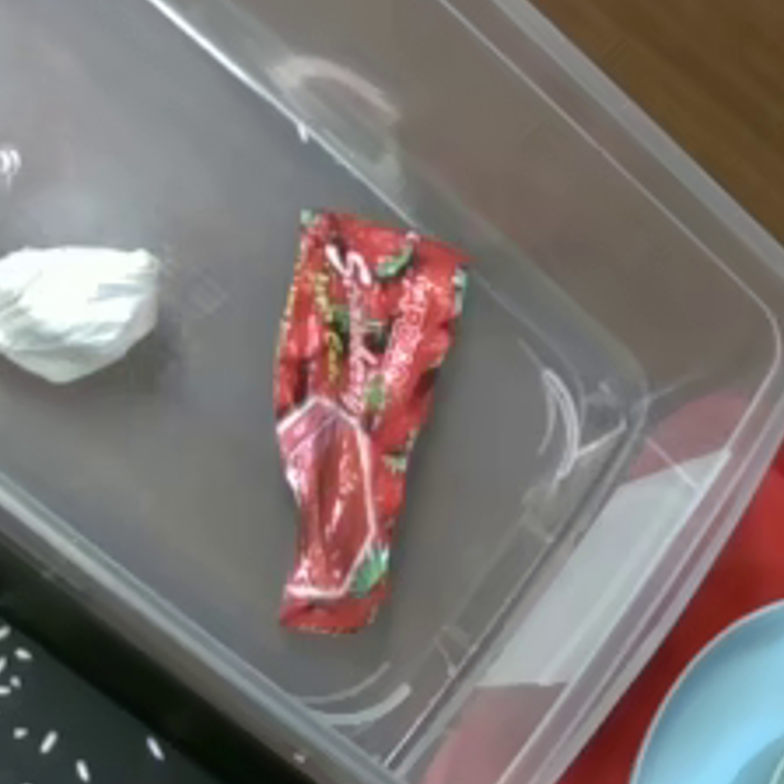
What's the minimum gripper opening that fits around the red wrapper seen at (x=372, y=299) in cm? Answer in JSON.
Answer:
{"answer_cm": 4.4}
